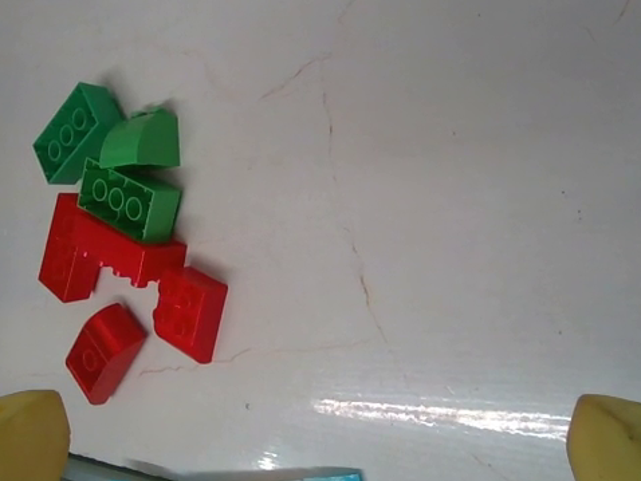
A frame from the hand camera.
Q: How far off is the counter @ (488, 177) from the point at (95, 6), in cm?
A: Roughly 27.4 cm in a straight line.
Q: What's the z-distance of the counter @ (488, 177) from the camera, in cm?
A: I'd estimate 21.2 cm.
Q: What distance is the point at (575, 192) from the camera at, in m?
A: About 0.195 m.
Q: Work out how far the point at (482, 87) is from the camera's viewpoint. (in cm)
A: It's about 21.0 cm away.
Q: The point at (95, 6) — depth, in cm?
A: Its depth is about 33.2 cm.
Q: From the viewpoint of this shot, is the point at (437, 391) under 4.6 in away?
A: no
